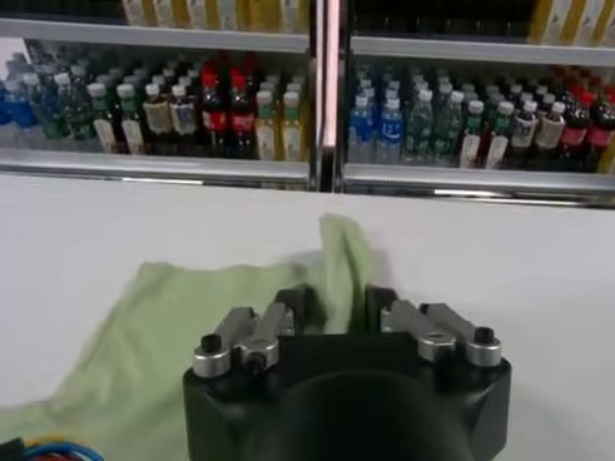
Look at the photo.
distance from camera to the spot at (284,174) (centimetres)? 61.7 cm
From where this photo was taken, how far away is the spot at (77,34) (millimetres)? 621 mm
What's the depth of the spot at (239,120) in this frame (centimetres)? 67.5 cm
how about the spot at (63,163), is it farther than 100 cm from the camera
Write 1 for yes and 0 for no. 0
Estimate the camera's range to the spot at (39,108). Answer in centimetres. 71.3 cm
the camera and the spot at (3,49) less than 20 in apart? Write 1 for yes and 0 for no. 0
